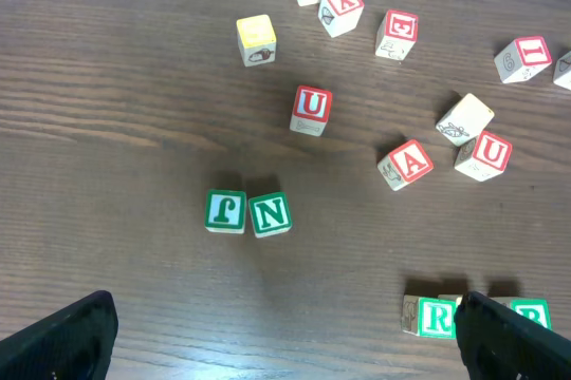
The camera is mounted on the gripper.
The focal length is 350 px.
Rotate the picture 90 degrees clockwise: which edge, bottom or top, is the red-lettered cube at (405, 164) now closer to? -> bottom
Which way do you tap the yellow block at (255, 27), left or right in this view, to open the gap between it and the red-lettered cube at (405, 164)? -> left
After mirroring the image top-to-bottom, which would appear higher, the green-lettered cube at (224, 209) or the yellow block at (255, 27)? -> the green-lettered cube
